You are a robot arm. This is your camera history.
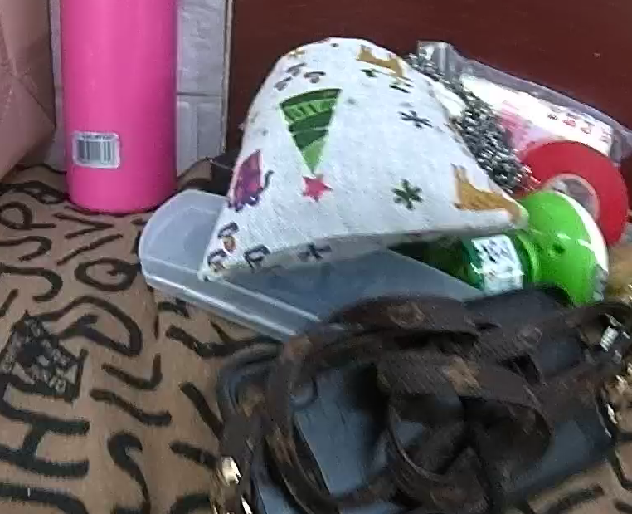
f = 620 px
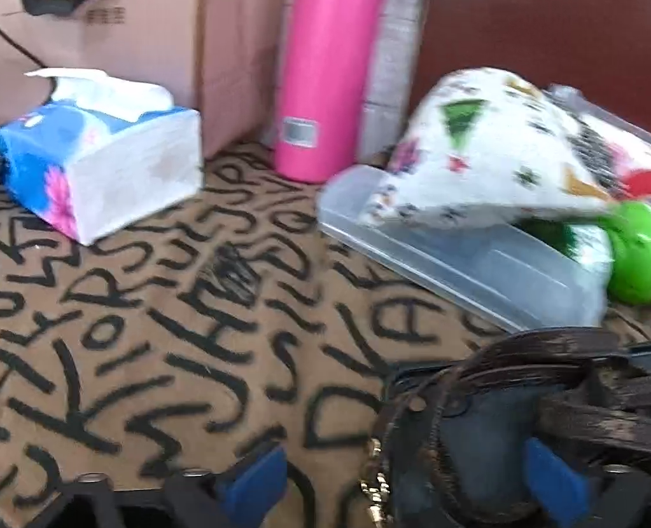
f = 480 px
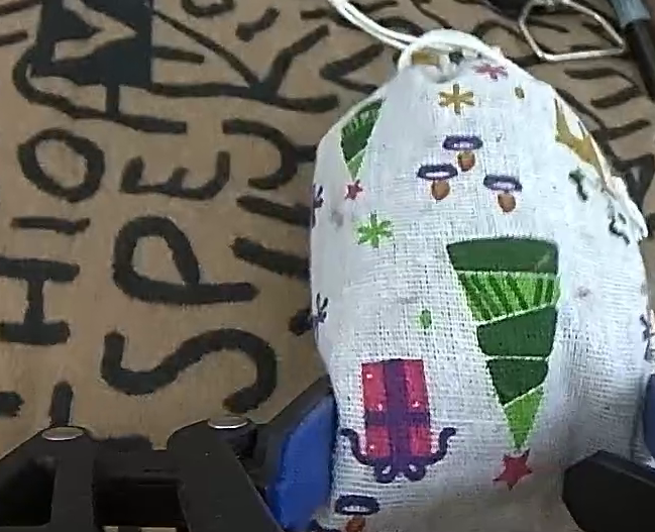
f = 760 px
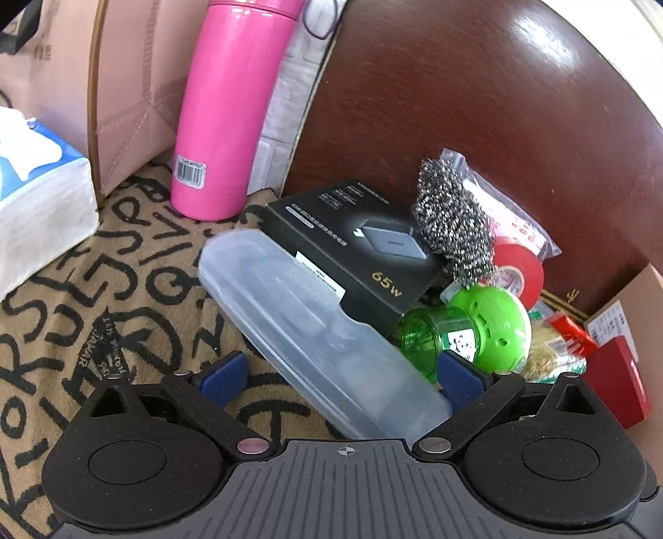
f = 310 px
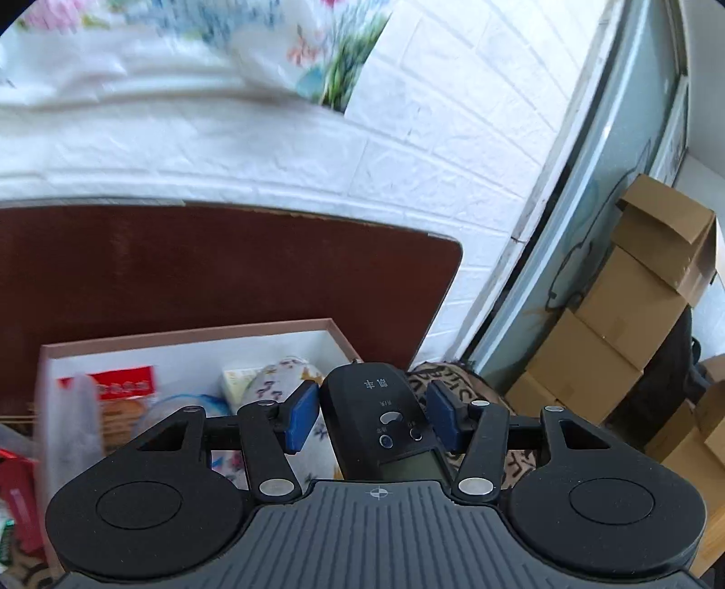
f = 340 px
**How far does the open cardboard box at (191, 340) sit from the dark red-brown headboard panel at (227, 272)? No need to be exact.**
7cm

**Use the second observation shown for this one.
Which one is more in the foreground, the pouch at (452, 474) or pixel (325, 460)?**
The pouch at (452, 474)

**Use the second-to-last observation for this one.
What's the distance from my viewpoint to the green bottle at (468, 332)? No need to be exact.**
16cm

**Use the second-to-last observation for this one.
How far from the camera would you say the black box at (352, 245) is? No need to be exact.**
17cm

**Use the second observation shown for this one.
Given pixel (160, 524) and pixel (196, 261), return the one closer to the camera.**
Pixel (160, 524)

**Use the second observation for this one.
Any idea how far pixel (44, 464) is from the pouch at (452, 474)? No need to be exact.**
15cm

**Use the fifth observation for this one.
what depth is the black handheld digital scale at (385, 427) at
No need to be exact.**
13cm

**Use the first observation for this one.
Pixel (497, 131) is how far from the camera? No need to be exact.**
28cm

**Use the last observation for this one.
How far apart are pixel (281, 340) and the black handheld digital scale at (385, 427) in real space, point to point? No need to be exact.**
23cm

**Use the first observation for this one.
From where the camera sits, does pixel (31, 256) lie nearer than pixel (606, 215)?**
Yes

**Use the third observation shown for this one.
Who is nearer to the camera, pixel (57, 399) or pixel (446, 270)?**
Pixel (446, 270)

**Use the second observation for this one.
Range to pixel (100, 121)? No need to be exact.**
25cm

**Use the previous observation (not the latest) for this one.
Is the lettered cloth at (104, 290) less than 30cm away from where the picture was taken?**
Yes

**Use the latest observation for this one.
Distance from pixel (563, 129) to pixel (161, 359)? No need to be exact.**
71cm

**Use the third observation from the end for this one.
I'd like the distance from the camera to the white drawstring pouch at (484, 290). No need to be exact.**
12cm

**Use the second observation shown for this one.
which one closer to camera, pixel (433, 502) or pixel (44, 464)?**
Pixel (433, 502)

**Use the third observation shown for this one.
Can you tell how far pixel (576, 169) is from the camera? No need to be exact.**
13cm

